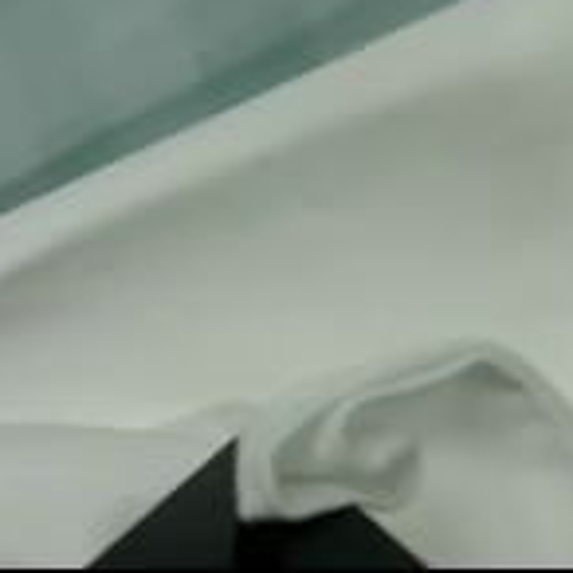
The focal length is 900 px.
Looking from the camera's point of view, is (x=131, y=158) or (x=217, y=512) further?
(x=131, y=158)

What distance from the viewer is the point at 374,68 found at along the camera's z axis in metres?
0.217

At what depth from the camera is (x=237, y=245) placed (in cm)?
25.7

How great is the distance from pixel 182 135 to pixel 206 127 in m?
0.011

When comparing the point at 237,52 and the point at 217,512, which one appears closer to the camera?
the point at 217,512

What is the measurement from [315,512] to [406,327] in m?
0.092

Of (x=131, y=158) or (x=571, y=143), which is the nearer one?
(x=571, y=143)

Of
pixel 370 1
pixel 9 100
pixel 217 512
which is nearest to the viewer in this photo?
pixel 217 512

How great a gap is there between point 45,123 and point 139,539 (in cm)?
19.5

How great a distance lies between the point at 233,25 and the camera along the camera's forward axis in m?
0.240

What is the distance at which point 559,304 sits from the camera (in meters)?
0.214

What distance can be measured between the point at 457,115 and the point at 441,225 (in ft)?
0.094

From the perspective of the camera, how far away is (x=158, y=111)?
26.6cm

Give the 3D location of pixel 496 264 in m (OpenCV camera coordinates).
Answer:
(0.051, -0.005, 0.219)

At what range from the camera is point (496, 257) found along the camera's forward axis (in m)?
0.219

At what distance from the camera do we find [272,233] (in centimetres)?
25.1

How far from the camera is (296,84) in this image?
23.2 cm

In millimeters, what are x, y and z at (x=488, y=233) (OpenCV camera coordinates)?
(48, -13, 218)

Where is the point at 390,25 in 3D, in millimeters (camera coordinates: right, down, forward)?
(24, -61, 213)

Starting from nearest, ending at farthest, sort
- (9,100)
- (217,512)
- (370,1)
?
(217,512) → (370,1) → (9,100)

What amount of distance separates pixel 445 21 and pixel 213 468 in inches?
4.38

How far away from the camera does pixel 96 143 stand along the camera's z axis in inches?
11.28
